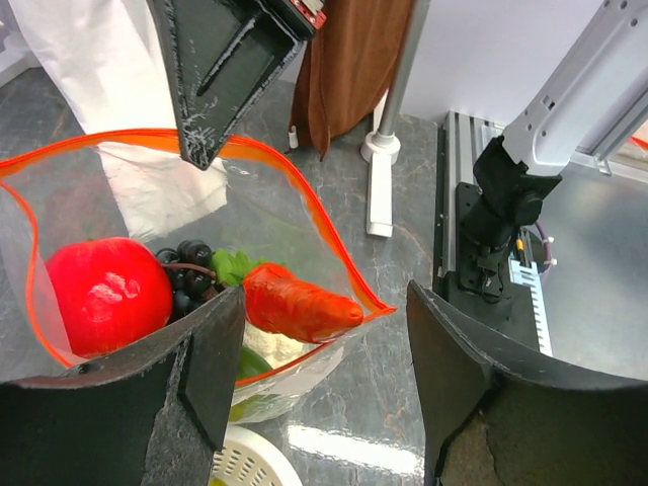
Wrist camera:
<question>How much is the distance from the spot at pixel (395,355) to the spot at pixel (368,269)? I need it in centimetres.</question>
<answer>About 11.2 centimetres.</answer>
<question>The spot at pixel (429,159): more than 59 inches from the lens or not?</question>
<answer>No.</answer>
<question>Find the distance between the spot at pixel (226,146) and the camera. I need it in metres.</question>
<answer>About 0.212 metres.</answer>
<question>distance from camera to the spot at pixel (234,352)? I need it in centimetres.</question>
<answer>About 13.0 centimetres.</answer>
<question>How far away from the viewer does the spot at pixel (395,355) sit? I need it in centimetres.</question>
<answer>About 42.8 centimetres.</answer>
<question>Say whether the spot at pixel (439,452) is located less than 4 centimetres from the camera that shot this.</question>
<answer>No.</answer>
